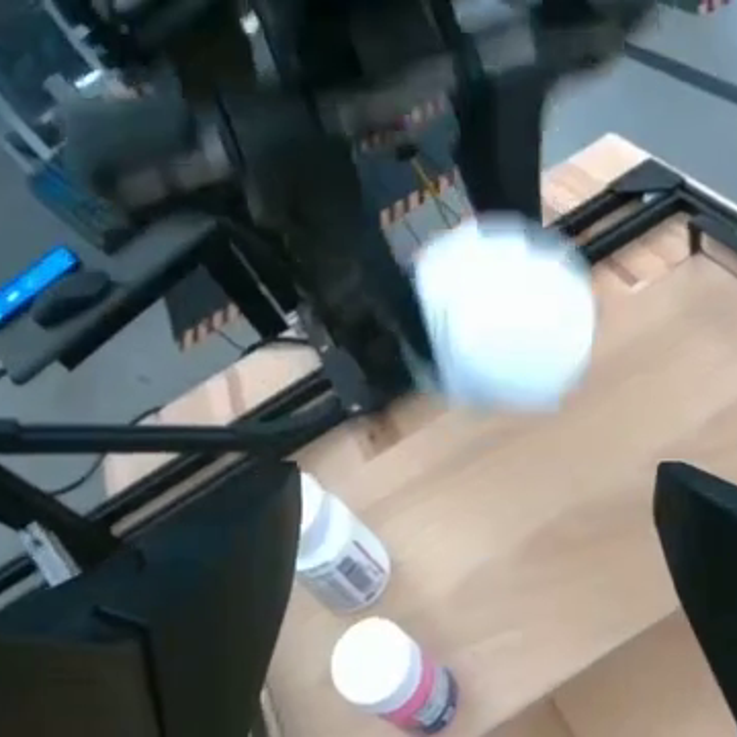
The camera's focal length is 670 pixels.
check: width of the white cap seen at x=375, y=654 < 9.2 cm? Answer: Yes.
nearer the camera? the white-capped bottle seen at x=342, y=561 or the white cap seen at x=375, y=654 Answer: The white cap.
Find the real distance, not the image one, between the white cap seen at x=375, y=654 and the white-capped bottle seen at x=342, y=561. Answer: 0.068 m.
